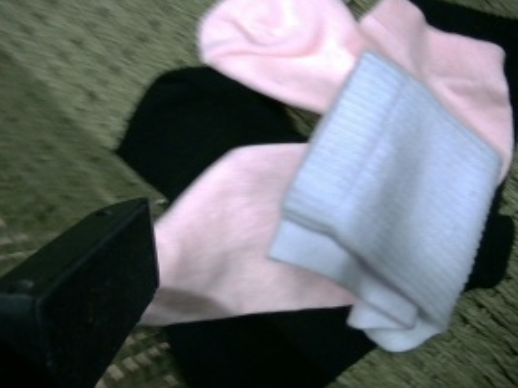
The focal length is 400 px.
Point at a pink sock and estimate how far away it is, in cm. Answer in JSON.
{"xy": [223, 281], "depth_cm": 17.7}
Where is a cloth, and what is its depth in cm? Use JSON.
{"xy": [392, 191], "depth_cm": 14.2}
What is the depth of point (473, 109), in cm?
17.9
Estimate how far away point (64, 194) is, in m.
0.21
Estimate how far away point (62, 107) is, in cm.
21.4
